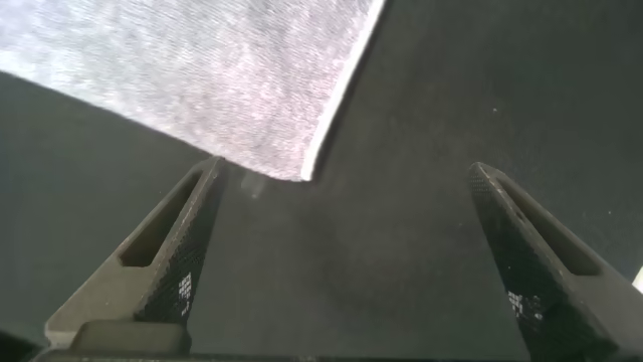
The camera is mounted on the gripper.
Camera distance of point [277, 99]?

199 mm from the camera.

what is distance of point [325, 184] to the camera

Estimated at 217 mm.

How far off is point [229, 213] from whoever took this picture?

It's roughly 218 mm from the lens.

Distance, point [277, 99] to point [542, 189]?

About 191 mm.

